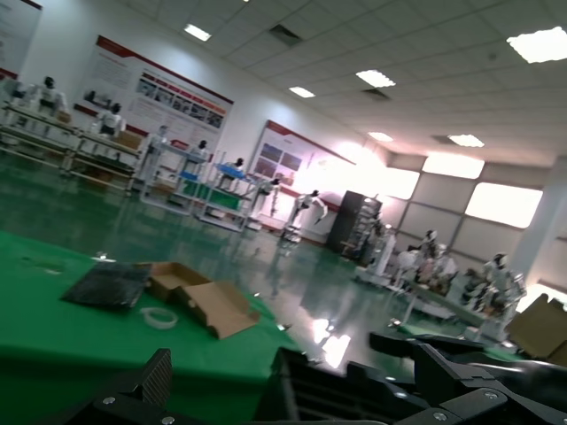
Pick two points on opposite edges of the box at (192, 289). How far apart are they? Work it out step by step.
True span ≈ 40.8 cm
Endpoints: (153, 264), (249, 327)
Apparent span = sqrt((249 - 153)^2 + (327 - 264)^2) = 115 px
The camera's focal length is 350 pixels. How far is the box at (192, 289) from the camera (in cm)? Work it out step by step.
Distance from the camera = focal length * true span / apparent span = 350 * 40.8 / 115 = 124.2 cm
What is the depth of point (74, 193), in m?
5.285
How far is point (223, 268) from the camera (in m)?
4.590
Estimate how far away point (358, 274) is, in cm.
739.9
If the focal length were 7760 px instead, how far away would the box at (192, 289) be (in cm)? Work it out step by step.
Distance from the camera = focal length * true span / apparent span = 7760 * 40.8 / 115 = 2753.1 cm
